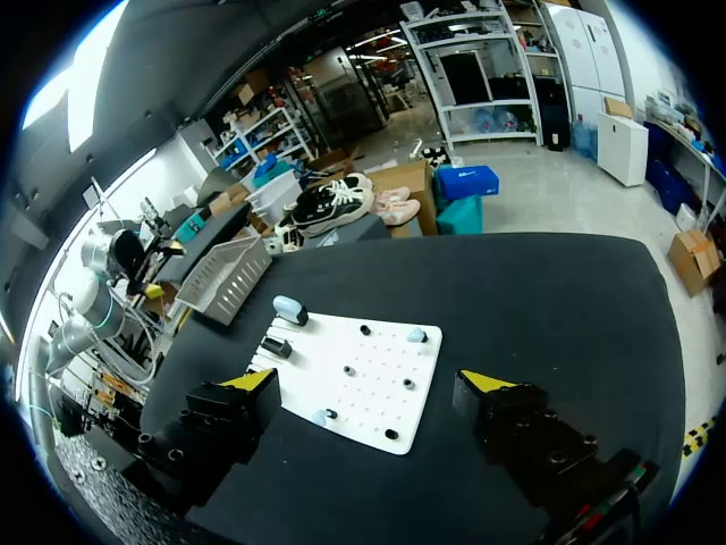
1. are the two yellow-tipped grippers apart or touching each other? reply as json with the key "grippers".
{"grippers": "apart"}
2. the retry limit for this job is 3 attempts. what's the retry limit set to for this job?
the retry limit is 3 attempts.
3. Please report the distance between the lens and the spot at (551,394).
176 mm.
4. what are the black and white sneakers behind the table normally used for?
wearing on your feet
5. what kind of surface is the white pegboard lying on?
it's lying on a dark, plain tabletop.
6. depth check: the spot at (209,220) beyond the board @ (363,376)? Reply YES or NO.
YES.
